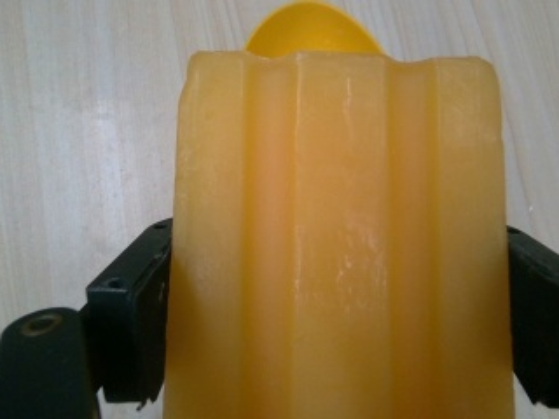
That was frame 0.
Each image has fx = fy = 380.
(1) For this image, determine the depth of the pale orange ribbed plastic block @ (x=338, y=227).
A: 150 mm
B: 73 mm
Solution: B
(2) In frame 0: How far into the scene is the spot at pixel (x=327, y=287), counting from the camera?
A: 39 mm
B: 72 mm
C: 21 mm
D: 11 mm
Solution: B
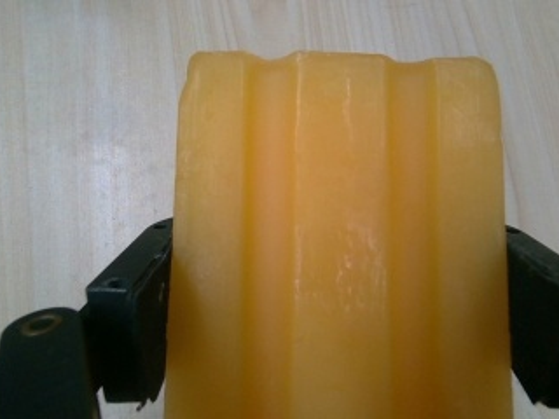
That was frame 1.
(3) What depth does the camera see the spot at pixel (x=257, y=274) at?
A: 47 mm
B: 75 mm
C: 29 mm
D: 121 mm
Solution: B
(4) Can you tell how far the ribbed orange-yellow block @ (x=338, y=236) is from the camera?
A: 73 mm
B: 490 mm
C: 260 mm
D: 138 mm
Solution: A
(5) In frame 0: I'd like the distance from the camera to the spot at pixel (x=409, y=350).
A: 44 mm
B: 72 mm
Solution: B
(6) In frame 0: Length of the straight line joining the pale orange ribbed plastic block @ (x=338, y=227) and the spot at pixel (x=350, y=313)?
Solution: 16 mm
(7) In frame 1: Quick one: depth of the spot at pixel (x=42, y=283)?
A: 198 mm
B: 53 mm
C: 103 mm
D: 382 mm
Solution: A
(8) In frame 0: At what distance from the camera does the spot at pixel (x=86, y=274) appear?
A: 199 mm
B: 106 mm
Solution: A
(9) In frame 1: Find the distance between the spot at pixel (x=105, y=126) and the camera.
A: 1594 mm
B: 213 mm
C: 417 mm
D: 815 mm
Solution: B
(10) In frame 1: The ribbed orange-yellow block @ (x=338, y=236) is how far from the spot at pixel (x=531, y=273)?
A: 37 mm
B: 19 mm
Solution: A
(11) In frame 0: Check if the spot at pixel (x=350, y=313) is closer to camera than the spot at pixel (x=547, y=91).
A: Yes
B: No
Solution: A
